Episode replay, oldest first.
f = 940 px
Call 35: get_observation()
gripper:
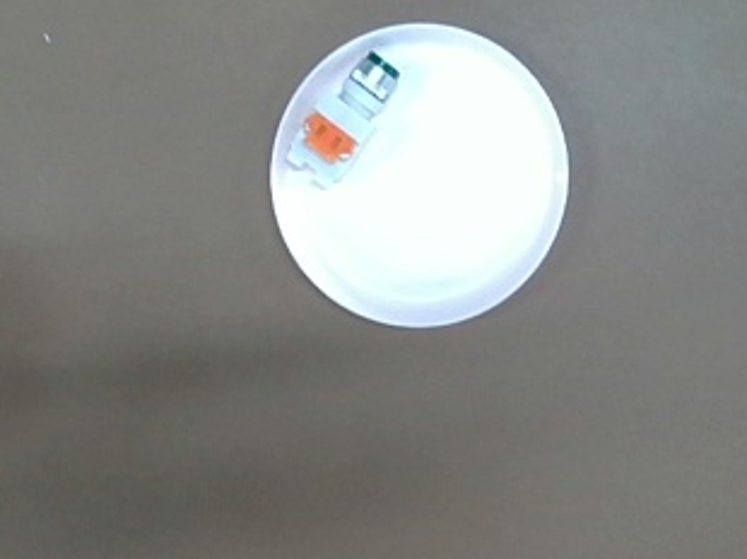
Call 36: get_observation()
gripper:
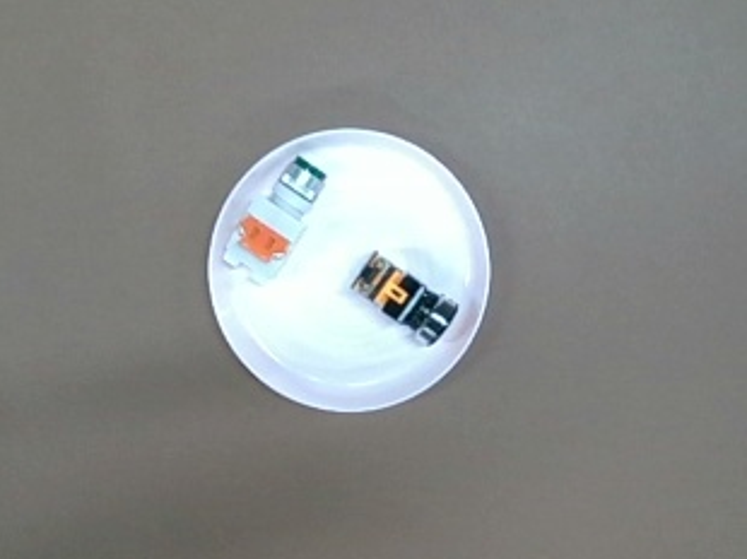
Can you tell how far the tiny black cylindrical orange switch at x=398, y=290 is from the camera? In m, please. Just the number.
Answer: 0.601
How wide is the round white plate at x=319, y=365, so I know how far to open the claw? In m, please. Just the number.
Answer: 0.187
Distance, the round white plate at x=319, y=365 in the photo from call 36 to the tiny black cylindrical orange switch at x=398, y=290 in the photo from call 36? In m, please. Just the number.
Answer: 0.080
